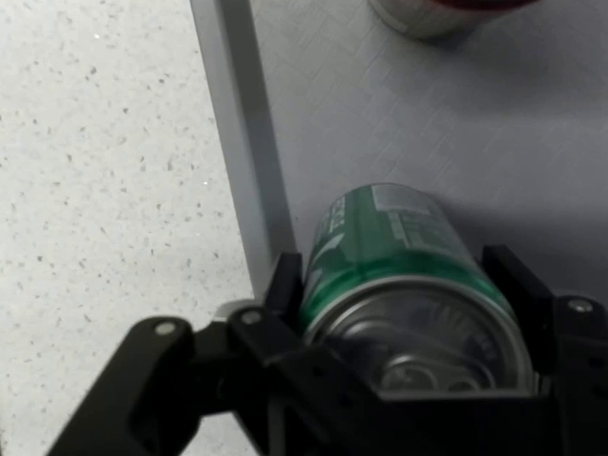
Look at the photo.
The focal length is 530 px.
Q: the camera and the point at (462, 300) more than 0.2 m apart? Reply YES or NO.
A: NO.
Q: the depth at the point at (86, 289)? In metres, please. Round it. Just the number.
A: 0.26
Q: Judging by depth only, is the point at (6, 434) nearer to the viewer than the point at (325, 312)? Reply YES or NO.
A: NO.
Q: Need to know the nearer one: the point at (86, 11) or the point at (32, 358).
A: point at (86, 11)
